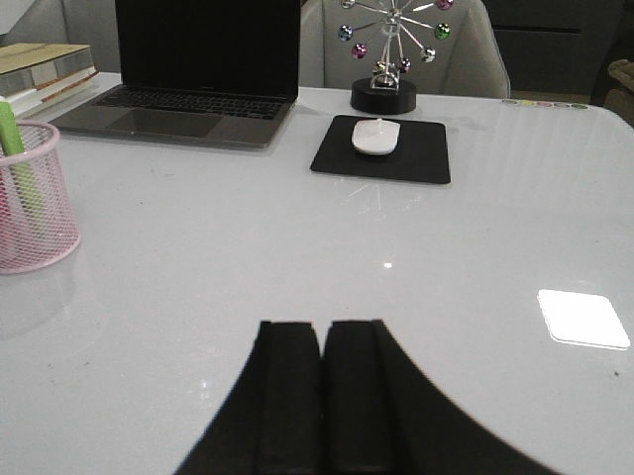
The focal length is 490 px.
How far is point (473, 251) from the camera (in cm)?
44.1
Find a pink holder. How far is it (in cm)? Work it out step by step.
Position in the image: (38, 225)
Endpoints: (40, 123), (40, 267)
Size in pixels = 267 - 123 = 144 px
True size ≈ 12.1 cm
Distance = focal length × true size / size in pixels = 490 × 12.1 / 144 = 41.2 cm
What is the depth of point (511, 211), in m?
0.51
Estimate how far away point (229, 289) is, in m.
0.39
